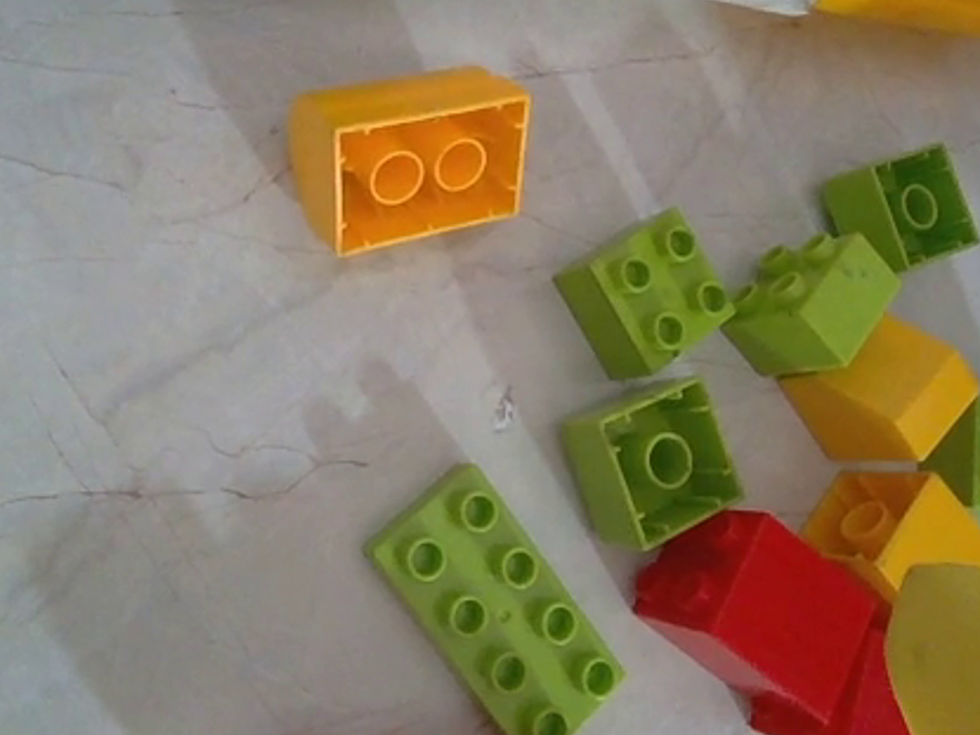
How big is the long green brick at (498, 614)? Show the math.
Real size: about 6.3 cm
Opposite edges: (416, 502), (580, 725)
Size in pixels = sqrt((580 - 416)^2 + (725 - 502)^2) = 277 px
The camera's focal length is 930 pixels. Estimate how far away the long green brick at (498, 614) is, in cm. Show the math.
Distance = focal length * real size / size in pixels = 930 * 6.3 / 277 = 21.2 cm
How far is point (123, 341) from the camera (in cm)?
20.1
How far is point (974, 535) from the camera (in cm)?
23.4
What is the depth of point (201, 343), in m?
0.207
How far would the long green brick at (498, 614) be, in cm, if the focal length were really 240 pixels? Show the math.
Distance = focal length * real size / size in pixels = 240 * 6.3 / 277 = 5.5 cm
